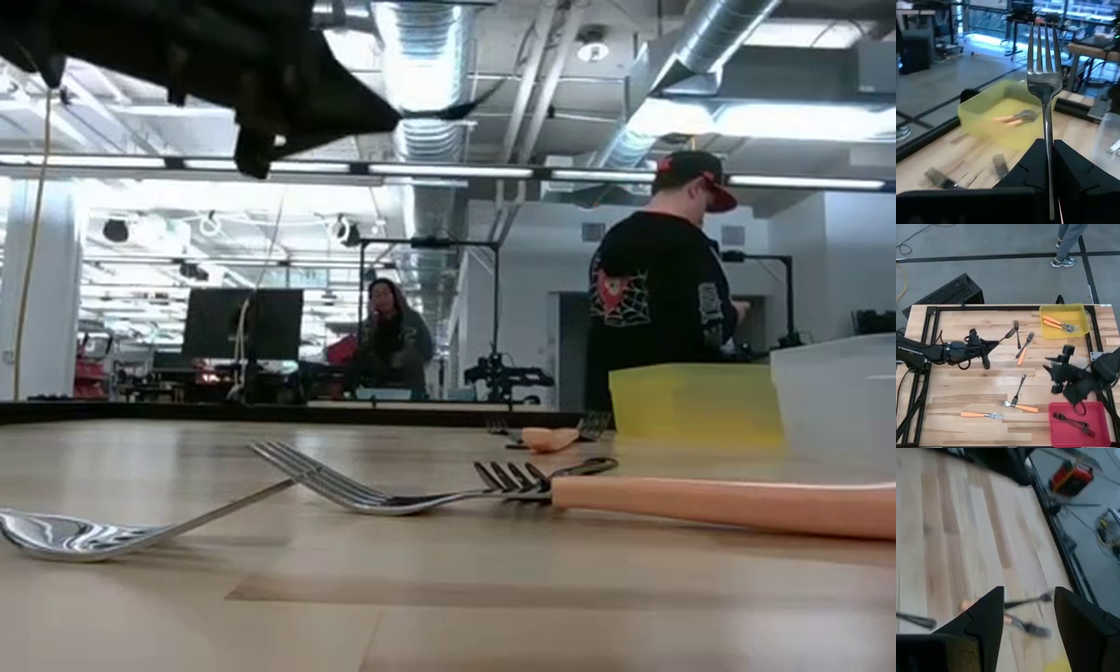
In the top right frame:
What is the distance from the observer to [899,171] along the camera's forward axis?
38.7cm

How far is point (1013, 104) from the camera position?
0.650 m

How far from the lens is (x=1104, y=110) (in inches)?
23.45

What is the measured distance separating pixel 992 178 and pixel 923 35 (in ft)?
10.671

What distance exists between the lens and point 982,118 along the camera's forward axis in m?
0.449

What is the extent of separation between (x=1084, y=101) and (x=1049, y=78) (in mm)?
631

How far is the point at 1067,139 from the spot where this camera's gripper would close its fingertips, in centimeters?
41.7

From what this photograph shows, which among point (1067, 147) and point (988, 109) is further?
point (988, 109)

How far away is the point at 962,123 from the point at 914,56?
118.92 inches

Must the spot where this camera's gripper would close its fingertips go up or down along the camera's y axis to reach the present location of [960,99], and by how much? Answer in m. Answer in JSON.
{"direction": "up", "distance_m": 0.057}

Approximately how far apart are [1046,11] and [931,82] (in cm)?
256.6

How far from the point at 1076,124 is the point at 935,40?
3832 millimetres

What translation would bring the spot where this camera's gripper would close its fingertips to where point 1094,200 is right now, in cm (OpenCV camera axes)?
(-0.1, 0.2, -5.9)

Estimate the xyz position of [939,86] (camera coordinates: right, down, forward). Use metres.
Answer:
(-0.902, -0.346, 2.826)

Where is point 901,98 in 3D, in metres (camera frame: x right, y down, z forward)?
(-1.214, -0.153, 2.460)

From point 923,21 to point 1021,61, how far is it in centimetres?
181.1

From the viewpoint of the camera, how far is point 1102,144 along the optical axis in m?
0.471

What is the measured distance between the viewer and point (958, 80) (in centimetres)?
307.0

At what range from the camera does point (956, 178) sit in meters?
0.376

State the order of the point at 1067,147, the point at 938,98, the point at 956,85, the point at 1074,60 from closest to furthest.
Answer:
1. the point at 1067,147
2. the point at 1074,60
3. the point at 938,98
4. the point at 956,85

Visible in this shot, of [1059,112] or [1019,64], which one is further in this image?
[1019,64]

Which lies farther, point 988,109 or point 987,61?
point 987,61

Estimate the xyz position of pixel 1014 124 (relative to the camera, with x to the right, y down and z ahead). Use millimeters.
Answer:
(20, 34, 535)

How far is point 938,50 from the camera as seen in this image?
12.817 ft

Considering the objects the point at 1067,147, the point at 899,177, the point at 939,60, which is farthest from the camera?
the point at 939,60

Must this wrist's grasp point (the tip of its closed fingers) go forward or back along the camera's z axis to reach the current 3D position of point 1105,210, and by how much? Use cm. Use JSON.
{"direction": "back", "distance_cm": 6.5}

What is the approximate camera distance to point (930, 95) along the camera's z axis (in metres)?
2.565
